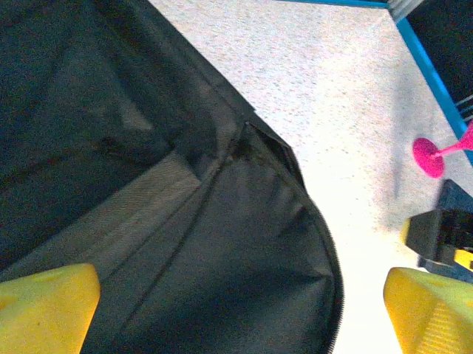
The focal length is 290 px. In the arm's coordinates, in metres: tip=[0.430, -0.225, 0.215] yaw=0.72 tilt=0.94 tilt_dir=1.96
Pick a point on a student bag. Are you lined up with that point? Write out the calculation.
Student bag: pixel (148, 184)
Where the gripper would land if it went straight down: (163, 289)
Gap right in the picture ≈ -0.024 m
Gap up in the picture ≈ 0.066 m
Picture right, in the arm's axes = (cos(yaw), sin(yaw)) = (cos(0.72), sin(0.72)) = (0.752, 0.659)
Picture up, in the arm's axes = (-sin(yaw), cos(yaw)) = (-0.659, 0.752)
Move = gap right × picture right + gap up × picture up = -0.024 × (0.752, 0.659) + 0.066 × (-0.659, 0.752) = (-0.062, 0.034) m
Goal = tip + move = (0.430, -0.225) + (-0.062, 0.034) = (0.368, -0.191) m
Distance to move = √((-0.062)² + 0.034²) = 0.071 m
Lined up (within 0.02 m)? 0.071 ≥ 0.02, so no
